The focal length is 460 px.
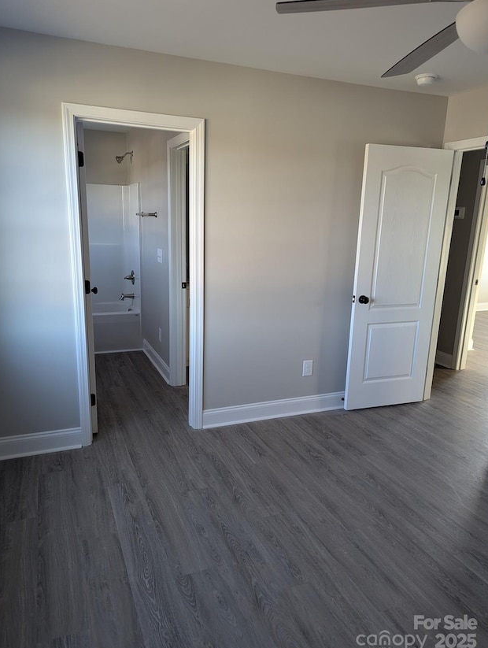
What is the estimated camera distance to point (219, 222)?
323cm

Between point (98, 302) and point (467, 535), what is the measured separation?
4929mm

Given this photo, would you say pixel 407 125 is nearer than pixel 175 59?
No

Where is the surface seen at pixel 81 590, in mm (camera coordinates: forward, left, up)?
(1967, 696, -1143)

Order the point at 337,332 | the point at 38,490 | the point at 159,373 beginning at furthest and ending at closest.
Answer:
the point at 159,373
the point at 337,332
the point at 38,490

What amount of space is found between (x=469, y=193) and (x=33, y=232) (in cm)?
436

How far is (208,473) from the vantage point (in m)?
2.89

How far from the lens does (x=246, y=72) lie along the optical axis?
10.2 ft

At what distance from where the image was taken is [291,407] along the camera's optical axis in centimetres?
379

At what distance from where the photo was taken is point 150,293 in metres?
4.97

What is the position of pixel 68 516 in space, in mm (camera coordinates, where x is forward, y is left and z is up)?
(2436, 932, -1018)

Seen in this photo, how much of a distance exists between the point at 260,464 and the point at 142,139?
3.73m

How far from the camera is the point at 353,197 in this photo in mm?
3625

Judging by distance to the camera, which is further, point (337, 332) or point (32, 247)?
point (337, 332)

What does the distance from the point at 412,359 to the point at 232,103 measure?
2523 mm

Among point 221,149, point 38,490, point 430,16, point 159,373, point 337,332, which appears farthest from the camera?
point 159,373

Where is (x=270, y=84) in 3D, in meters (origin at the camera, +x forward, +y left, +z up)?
(3.19, -0.18, 1.65)

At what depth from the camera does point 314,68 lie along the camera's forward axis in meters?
3.09

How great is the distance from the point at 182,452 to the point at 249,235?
5.25 feet

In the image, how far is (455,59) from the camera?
2768 mm

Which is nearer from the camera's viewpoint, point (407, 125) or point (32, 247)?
point (32, 247)

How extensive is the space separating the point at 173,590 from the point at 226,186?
244 cm

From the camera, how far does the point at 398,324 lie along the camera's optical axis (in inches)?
152
